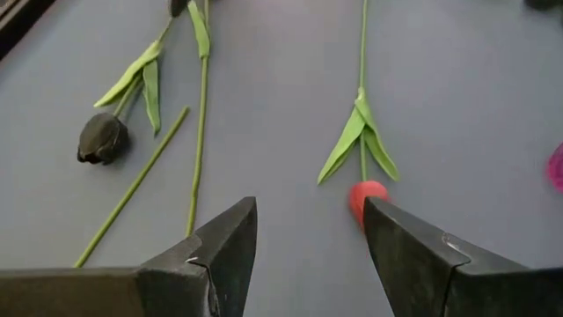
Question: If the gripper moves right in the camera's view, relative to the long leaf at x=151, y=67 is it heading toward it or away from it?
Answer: away from it

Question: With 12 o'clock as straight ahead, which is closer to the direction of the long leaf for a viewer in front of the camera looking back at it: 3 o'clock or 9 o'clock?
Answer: 3 o'clock

